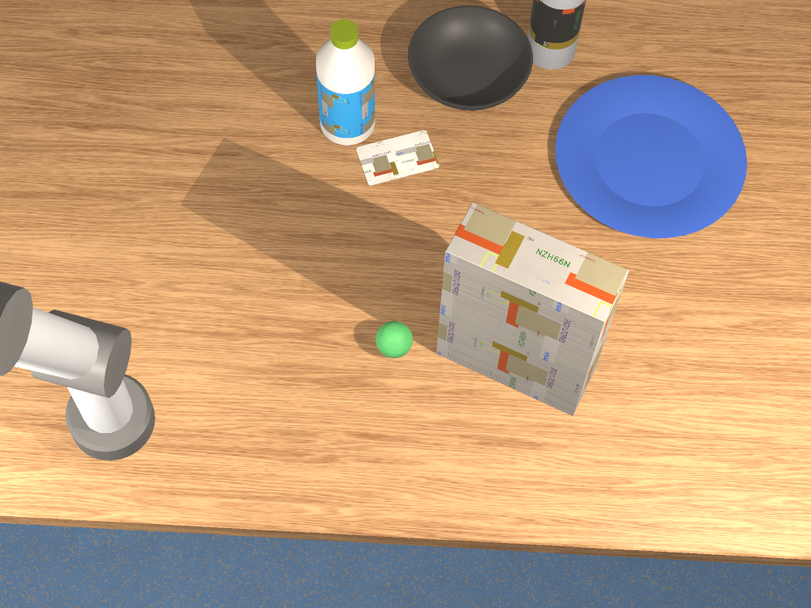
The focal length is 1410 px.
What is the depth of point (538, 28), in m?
1.64
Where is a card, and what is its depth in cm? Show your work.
Position in the image: (397, 157)
Endpoints: (362, 166), (433, 148)
Size in pixels = √((433 - 362)² + (166 - 148)²) = 73 px
True size ≈ 8.5 cm
Distance = focal length · true size / size in pixels = 1410 · 8.5 / 73 = 164.2 cm
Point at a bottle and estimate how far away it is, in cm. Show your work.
Position in the image: (346, 85)
Endpoints: (317, 82), (374, 81)
Size in pixels = √((374 - 317)² + (82 - 81)²) = 57 px
True size ≈ 6.3 cm
Distance = focal length · true size / size in pixels = 1410 · 6.3 / 57 = 155.8 cm
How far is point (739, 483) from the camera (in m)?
1.47
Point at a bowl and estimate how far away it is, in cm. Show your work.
Position in the image: (470, 57)
Endpoints: (408, 58), (532, 58)
Size in pixels = 532 - 408 = 124 px
True size ≈ 14.7 cm
Distance = focal length · true size / size in pixels = 1410 · 14.7 / 124 = 167.2 cm
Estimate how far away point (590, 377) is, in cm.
150.0
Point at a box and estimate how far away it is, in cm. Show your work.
Position in the image: (526, 307)
Endpoints: (443, 274), (603, 343)
Size in pixels = √((603 - 443)² + (343 - 274)²) = 174 px
True size ≈ 16.5 cm
Distance = focal length · true size / size in pixels = 1410 · 16.5 / 174 = 133.7 cm
